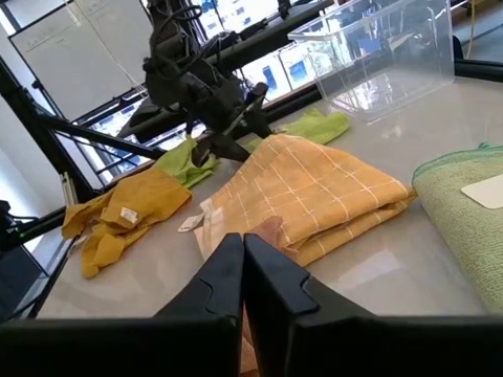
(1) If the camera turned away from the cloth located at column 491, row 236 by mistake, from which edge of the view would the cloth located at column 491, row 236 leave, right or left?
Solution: right
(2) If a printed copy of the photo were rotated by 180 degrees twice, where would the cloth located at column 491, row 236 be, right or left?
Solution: right
